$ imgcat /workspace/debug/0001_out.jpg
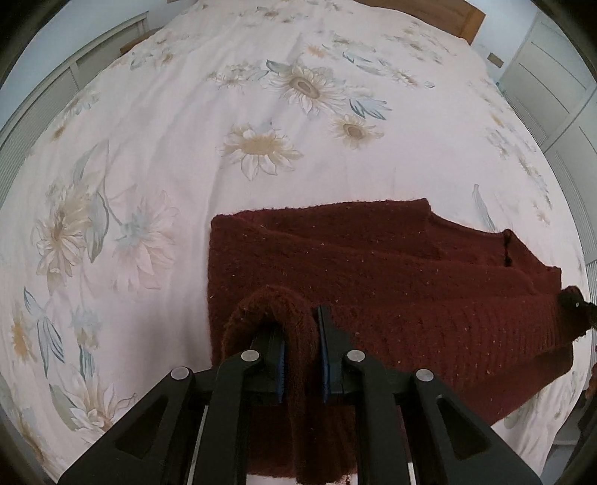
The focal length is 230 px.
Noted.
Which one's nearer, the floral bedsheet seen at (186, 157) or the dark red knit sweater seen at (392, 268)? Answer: the dark red knit sweater
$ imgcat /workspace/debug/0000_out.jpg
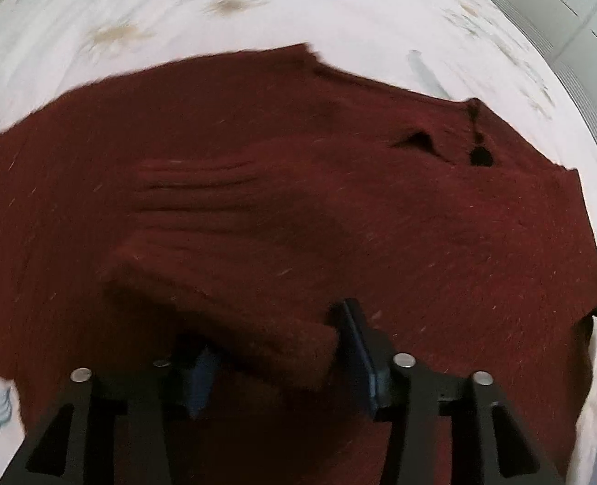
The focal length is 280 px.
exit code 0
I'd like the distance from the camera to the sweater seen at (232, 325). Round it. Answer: approx. 4 in
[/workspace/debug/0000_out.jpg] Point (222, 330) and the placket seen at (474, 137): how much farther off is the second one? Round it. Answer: approx. 4 in
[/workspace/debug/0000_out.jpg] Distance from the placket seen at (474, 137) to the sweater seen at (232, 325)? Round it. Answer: approx. 8 in
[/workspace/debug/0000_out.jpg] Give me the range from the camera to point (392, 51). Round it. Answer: approx. 8 in
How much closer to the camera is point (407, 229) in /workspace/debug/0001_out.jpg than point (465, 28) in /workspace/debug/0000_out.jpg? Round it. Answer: 4 in
